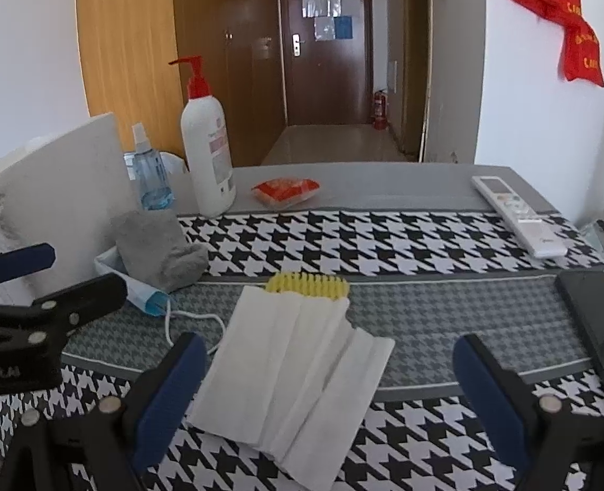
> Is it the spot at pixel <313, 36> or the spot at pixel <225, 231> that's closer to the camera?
spot at pixel <225, 231>
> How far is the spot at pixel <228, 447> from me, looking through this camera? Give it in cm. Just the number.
16.3
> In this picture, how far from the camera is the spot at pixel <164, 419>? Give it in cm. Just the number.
7.5
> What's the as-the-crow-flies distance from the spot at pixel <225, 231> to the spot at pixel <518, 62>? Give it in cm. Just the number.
129.2
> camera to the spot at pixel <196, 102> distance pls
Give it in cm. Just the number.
33.1
